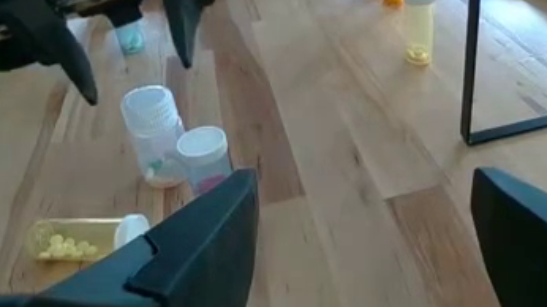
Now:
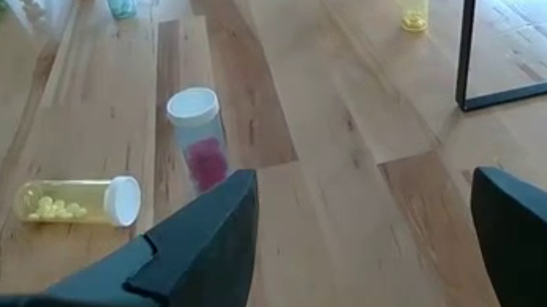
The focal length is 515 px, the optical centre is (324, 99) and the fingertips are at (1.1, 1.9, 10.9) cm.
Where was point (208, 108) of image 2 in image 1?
[216, 147]
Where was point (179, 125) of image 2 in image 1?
[188, 164]
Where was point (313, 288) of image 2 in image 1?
out of view
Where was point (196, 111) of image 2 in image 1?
[205, 150]
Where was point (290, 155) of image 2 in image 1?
[297, 190]
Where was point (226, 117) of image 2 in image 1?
[234, 154]
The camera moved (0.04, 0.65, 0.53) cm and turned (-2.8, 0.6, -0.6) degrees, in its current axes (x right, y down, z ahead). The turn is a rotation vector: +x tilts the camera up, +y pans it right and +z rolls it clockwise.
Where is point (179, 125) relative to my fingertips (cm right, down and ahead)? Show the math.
In image 1: (188, 164)
Lens distortion: small
Without the rotation = (188, 164) rotated by (2.8, -0.6, 0.6) degrees = (182, 137)
Shift in y = 137 - 125 = 12 px
Pixels from centre = 137 - 99 = 38 px
Depth = (focal length * move down - pixels from centre * move ahead) / shift = (515 * 0.65 - 38 * 0.53) / 12 = (334.75 - 20.14) / 12 = 314.61 / 12 = 26.2 cm
Right of the camera = (x - centre x) * depth / focal length = (179 - 324) * 26.2 / 515 = -7.4 cm
Down from the camera = (y - centre y) * depth / focal length = (125 - 99) * 26.2 / 515 = 1.3 cm
Offset = (right, down, depth) - fingertips = (-7.4, 1.3, 26.2) - (1.1, 1.9, 10.9) = (-8.5, -0.6, 15.3) cm
Is that point where the fingertips would close? no
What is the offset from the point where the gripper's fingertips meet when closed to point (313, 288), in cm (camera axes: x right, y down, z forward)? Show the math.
In image 1: out of view, so can't triangulate
Depth by eye ~ 24.2 cm
Right of the camera = (x - centre x) * depth / focal length = (313 - 324) * 24.2 / 515 = -0.5 cm
Down from the camera = (y - centre y) * depth / focal length = (288 - 99) * 24.2 / 515 = 8.9 cm
Offset = (right, down, depth) - fingertips = (-0.5, 8.9, 24.2) - (1.1, 1.9, 10.9) = (-1.6, 7.0, 13.3) cm
Is that point where the fingertips would close? no
